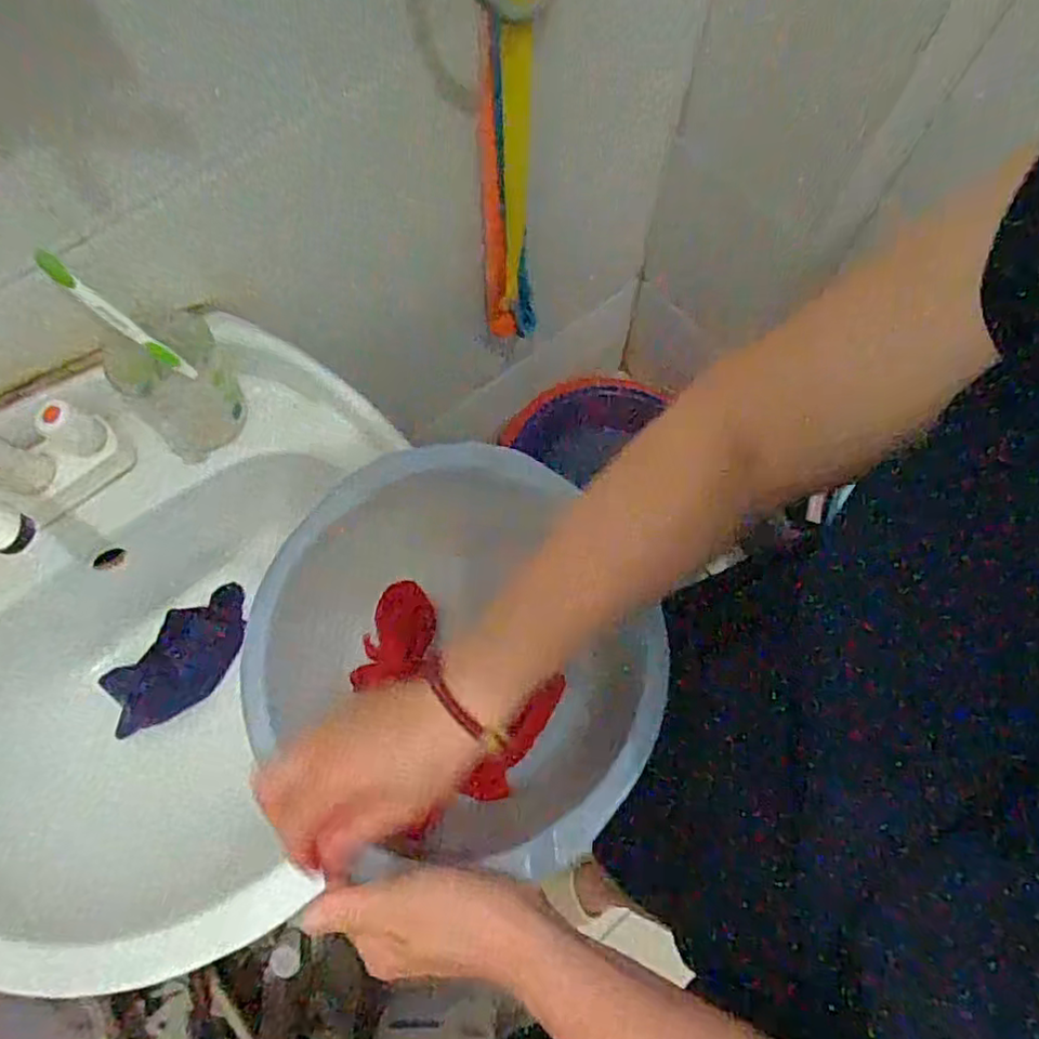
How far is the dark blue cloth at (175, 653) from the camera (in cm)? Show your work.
Edges: (116, 727), (245, 601)
True span across the line of sight ≈ 18.2 cm
Span in pixels = √((245 - 116)² + (727 - 601)²) = 180 px
Focal length ≈ 700 px
Depth = focal length · true span / span in pixels = 700 · 18.2 / 180 = 70.8 cm
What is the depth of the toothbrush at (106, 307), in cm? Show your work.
Edges: (35, 254), (193, 379)
True span across the line of sight ≈ 15.6 cm
Span in pixels = √((193 - 35)² + (379 - 254)²) = 201 px
Depth = focal length · true span / span in pixels = 700 · 15.6 / 201 = 54.3 cm
